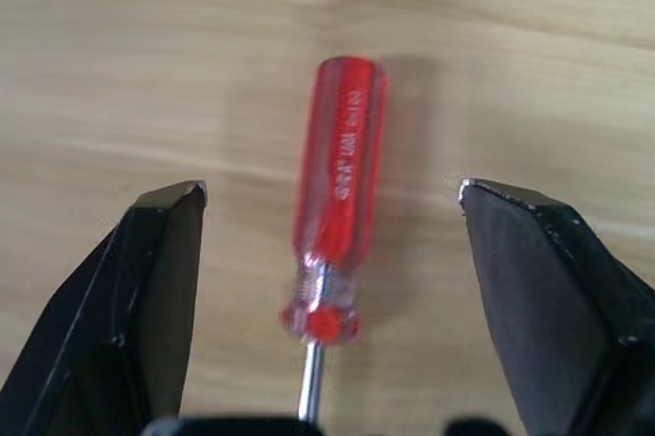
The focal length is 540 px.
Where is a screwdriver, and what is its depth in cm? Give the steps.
Location: (344, 129)
Opposite edges: (293, 234), (369, 244)
Apparent span = √((369 − 293)² + (244 − 234)²) = 77 px
True span ≈ 2.3 cm
Depth = focal length × true span / apparent span = 540 × 2.3 / 77 = 16.1 cm
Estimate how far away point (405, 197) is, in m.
0.18
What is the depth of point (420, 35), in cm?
19.1
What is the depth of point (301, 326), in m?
0.16
